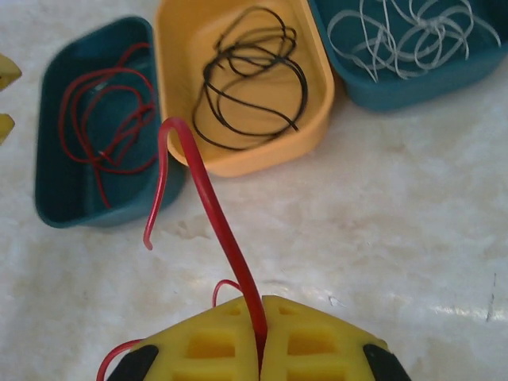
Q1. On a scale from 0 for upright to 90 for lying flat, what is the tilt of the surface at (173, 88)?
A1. approximately 7°

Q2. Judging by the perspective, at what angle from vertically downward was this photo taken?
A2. approximately 25°

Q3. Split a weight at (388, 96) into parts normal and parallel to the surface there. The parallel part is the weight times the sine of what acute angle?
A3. approximately 79°

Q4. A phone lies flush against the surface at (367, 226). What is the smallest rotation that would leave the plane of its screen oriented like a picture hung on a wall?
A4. approximately 90°

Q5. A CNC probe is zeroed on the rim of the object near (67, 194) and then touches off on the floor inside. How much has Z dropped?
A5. approximately 0.064 meters

